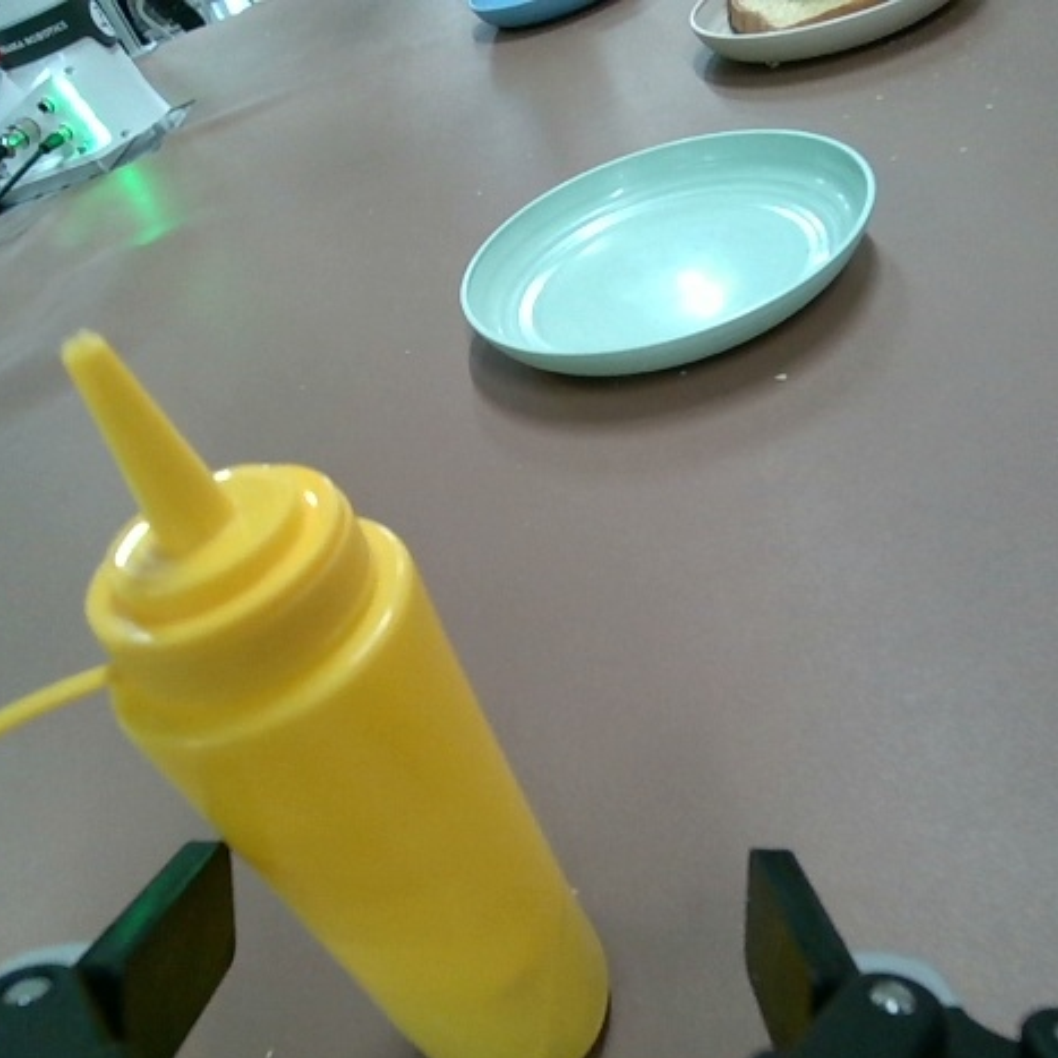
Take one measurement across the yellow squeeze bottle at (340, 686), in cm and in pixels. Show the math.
Actual span ≈ 4.0 cm
Opposite edges: (203, 814), (431, 603)
Span in the image = √((431 − 203)² + (814 − 603)²) = 311 px
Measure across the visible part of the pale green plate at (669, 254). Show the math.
Actual span ≈ 19.1 cm
Opposite edges: (470, 321), (872, 187)
Span in the image = √((872 − 470)² + (321 − 187)²) = 424 px
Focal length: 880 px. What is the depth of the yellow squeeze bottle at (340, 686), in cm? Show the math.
Distance from the camera = focal length × actual span / span in the image = 880 × 4.0 / 311 = 11.3 cm
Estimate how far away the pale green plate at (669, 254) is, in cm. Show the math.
Distance from the camera = focal length × actual span / span in the image = 880 × 19.1 / 424 = 39.6 cm
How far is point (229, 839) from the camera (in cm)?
11.8
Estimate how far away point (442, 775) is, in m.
0.12
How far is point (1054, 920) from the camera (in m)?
0.19
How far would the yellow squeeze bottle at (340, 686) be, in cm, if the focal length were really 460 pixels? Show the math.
Distance from the camera = focal length × actual span / span in the image = 460 × 4.0 / 311 = 5.9 cm
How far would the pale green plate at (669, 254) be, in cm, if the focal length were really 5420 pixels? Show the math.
Distance from the camera = focal length × actual span / span in the image = 5420 × 19.1 / 424 = 244.2 cm
